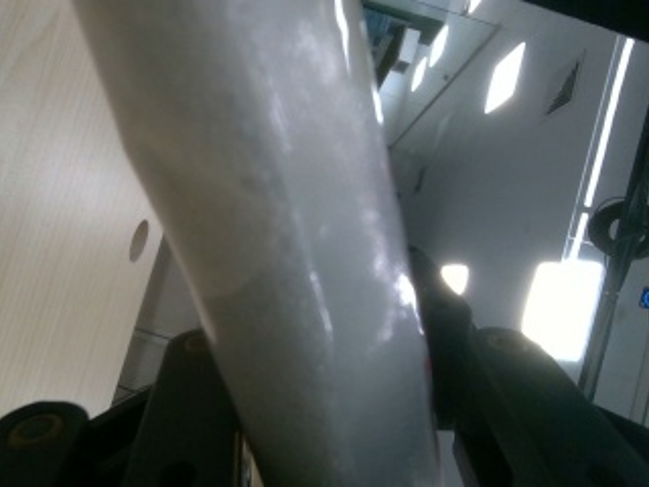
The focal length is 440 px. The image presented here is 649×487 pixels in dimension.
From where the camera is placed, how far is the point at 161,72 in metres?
0.049

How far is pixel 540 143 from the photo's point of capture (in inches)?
126.88

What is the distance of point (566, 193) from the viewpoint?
300.6 cm

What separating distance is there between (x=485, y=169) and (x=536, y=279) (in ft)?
3.159

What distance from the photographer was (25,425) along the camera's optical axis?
0.058 meters

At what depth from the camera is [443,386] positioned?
0.257 feet

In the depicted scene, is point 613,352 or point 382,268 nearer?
point 382,268

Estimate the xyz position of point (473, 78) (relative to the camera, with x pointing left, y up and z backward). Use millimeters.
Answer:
(-1211, 1357, -3723)

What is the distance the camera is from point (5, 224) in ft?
0.786

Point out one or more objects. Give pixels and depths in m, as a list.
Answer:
- glossy whitish column (284, 252): 0.057 m

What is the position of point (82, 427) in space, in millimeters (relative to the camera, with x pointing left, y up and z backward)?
(35, -26, -60)

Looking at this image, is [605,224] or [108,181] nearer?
[108,181]

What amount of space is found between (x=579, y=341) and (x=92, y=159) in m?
3.068

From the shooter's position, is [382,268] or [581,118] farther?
[581,118]

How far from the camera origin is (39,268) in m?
0.290

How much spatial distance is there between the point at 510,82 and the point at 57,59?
3837 millimetres

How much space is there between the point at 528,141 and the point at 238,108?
3632 mm

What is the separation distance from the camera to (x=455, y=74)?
3.741 metres
